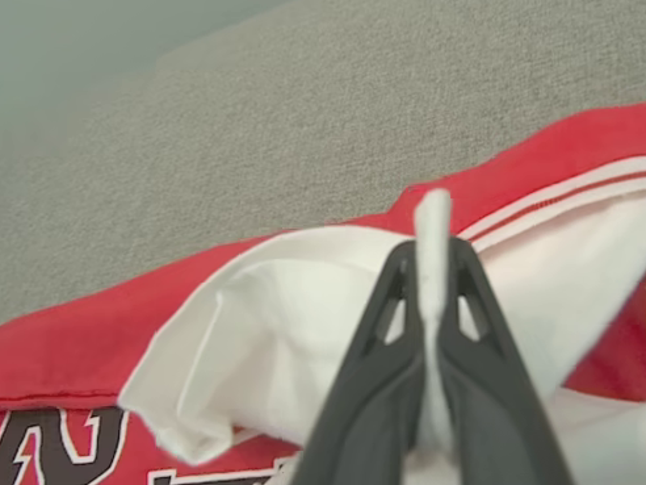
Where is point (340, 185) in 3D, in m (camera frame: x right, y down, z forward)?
(0.008, -0.022, 0.249)

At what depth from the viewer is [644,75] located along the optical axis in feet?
0.65

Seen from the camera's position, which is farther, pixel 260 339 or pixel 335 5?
pixel 335 5

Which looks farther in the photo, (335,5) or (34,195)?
(34,195)

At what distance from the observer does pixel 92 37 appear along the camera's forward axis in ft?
2.78

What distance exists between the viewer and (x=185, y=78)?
1.315 feet

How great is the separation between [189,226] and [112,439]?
9.3 cm

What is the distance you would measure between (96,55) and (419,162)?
74.8cm

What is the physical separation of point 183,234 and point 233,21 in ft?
1.79

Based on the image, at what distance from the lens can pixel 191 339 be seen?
148mm

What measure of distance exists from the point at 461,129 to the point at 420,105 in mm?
26

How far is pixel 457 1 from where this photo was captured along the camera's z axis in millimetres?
282

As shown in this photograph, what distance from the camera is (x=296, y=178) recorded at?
269 mm

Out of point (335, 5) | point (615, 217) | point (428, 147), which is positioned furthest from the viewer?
point (335, 5)

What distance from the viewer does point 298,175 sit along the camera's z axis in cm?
27.0

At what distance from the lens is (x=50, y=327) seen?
0.856 feet

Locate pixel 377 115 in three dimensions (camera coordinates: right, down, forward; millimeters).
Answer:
(23, -52, 263)

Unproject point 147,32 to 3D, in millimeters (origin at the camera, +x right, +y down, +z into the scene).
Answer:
(-214, -261, 821)

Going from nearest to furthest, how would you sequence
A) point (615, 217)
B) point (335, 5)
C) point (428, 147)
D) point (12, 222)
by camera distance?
point (615, 217) < point (428, 147) < point (335, 5) < point (12, 222)

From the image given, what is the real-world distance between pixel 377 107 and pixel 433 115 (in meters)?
0.03

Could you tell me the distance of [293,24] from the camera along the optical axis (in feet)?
1.20

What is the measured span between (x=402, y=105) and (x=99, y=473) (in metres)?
0.17

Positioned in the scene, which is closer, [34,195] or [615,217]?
[615,217]
